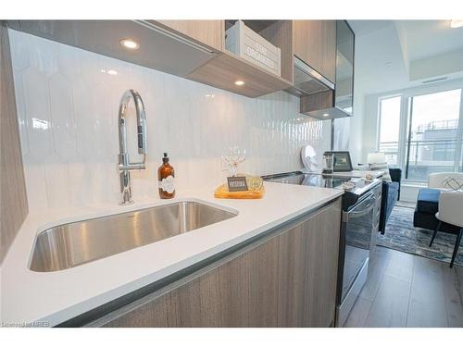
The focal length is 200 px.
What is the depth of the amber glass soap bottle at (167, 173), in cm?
93.5
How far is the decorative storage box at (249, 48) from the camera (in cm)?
96.4
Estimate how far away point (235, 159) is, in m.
1.283
